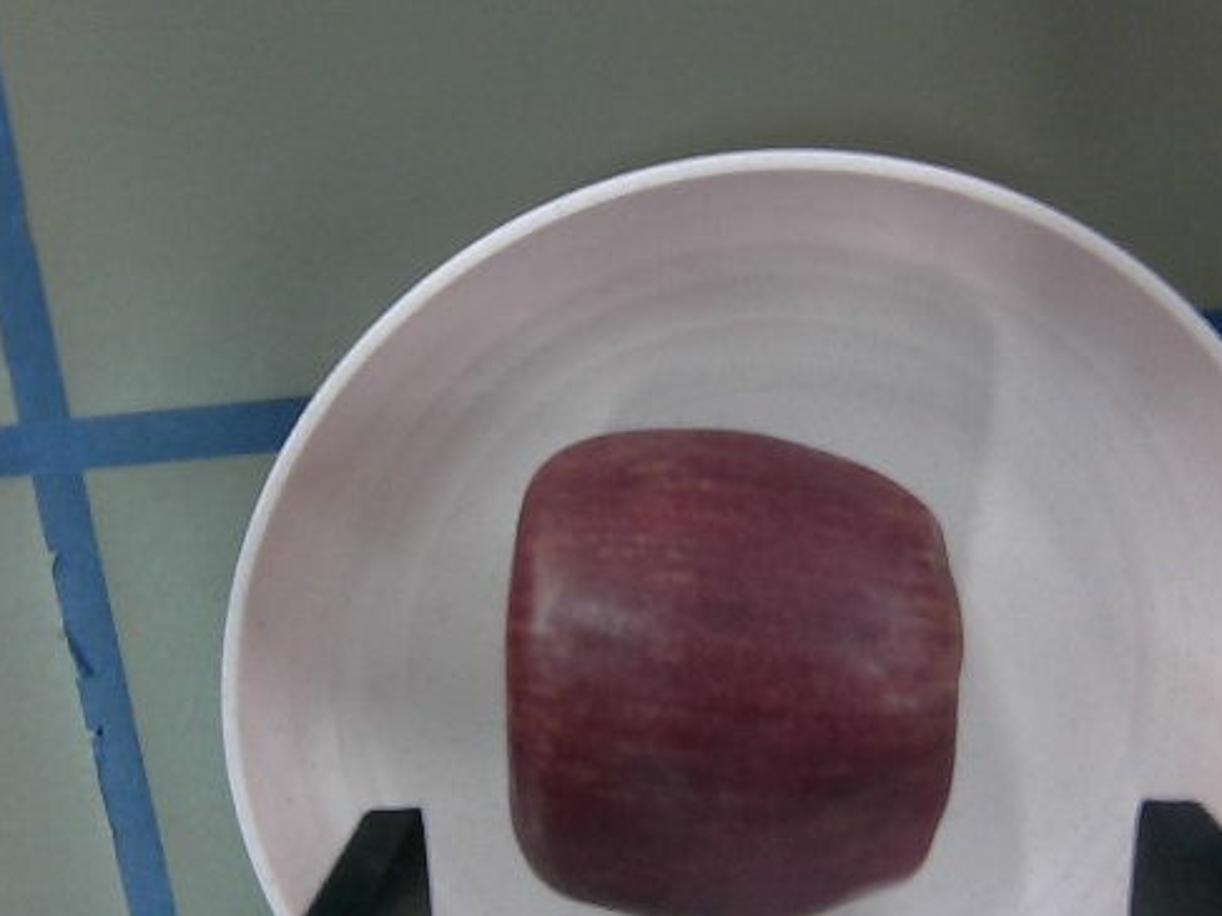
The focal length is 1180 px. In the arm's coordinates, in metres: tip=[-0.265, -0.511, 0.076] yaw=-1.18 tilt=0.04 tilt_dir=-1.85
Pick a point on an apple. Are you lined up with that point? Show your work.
Apple: at (736, 618)
Going straight down, the gripper lands at: (777, 837)
Gap right in the image: about -0.005 m
Gap up in the image: about 0.030 m
Image right, in the arm's axes = (cos(yaw), sin(yaw)) = (cos(-1.18), sin(-1.18)) = (0.381, -0.925)
Image up, in the arm's axes = (-sin(yaw), cos(yaw)) = (0.925, 0.381)
Move = gap right * image right + gap up * image up = -0.005 * (0.381, -0.925) + 0.030 * (0.925, 0.381) = (0.026, 0.016) m
New position = tip + move = (-0.265, -0.511) + (0.026, 0.016) = (-0.239, -0.495) m
Distance to move = sqrt(0.026^2 + 0.016^2) = 0.031 m
Lined up (within 0.02 m)? 0.031 >= 0.02, so no
